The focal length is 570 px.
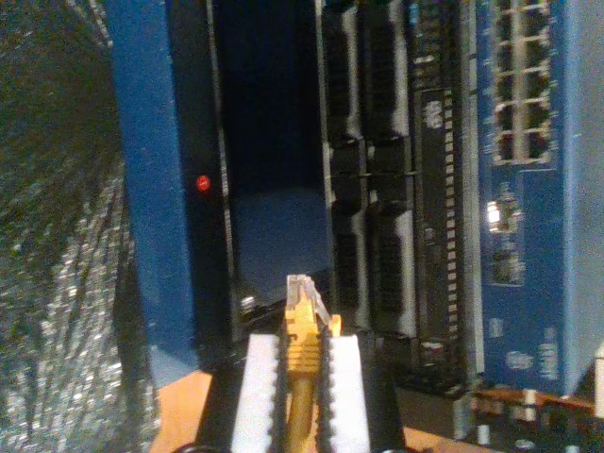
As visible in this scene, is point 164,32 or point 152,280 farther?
point 152,280

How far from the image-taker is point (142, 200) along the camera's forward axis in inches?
16.26

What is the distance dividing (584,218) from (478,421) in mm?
131

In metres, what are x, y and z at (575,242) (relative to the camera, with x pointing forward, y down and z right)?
(0.279, 0.008, 0.128)

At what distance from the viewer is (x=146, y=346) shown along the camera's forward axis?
1.180 feet

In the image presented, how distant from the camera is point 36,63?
296mm

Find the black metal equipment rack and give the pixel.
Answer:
(377, 189)

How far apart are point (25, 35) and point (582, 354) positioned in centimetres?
33.0

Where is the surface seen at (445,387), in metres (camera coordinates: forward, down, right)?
(0.320, 0.090, 0.076)

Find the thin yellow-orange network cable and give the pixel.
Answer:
(300, 377)

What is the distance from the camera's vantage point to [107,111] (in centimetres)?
33.0

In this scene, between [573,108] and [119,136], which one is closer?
[573,108]

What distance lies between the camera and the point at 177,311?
0.414m

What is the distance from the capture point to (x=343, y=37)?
31.5 centimetres

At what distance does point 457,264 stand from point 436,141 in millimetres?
65

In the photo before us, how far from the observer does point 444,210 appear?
11.72 inches

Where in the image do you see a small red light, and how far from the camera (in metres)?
(203, 183), 0.406 metres

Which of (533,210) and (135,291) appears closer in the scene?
(533,210)

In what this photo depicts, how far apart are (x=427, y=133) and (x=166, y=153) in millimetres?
185

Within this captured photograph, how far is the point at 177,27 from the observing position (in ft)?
1.253
